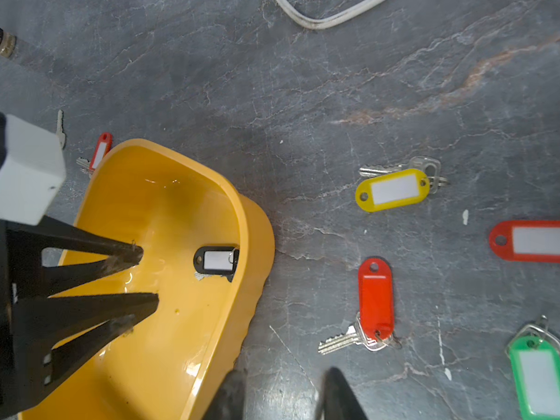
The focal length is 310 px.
(1) Which direction, right or left, gets the red tag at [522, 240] over to the red-tagged key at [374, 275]?
Options: right | left
Solution: left
(2) Is the red-tagged key wider than 1 centimeter in width?
Options: Yes | No
Solution: Yes
